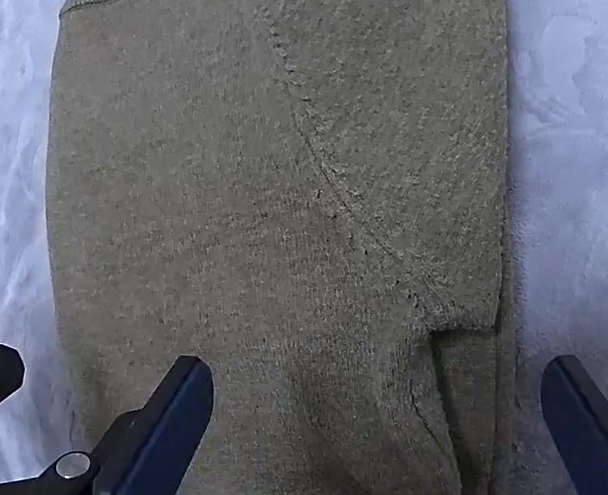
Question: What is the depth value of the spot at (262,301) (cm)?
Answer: 17.4 cm.

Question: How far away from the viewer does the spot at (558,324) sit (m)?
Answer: 0.160 m.

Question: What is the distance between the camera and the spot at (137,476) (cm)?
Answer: 7.6 cm.

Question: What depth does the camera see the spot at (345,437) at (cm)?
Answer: 15.7 cm.

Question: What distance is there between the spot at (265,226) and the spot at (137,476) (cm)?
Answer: 11.0 cm.

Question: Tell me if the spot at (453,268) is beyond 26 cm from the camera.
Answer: No.

